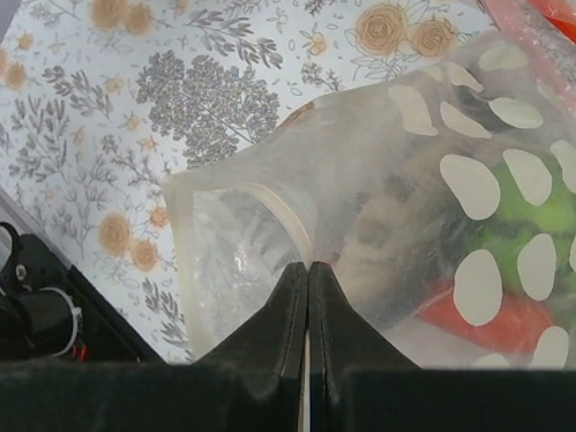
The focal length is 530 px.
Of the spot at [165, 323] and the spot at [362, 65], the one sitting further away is the spot at [165, 323].
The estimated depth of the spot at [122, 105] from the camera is 0.506 m.
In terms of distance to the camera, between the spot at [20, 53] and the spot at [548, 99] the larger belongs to the spot at [20, 53].
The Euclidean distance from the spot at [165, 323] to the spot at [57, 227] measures 0.161 m.
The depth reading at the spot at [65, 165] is 0.539 m.
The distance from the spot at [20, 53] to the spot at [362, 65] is 0.388 m.
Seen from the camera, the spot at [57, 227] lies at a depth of 0.542 m.
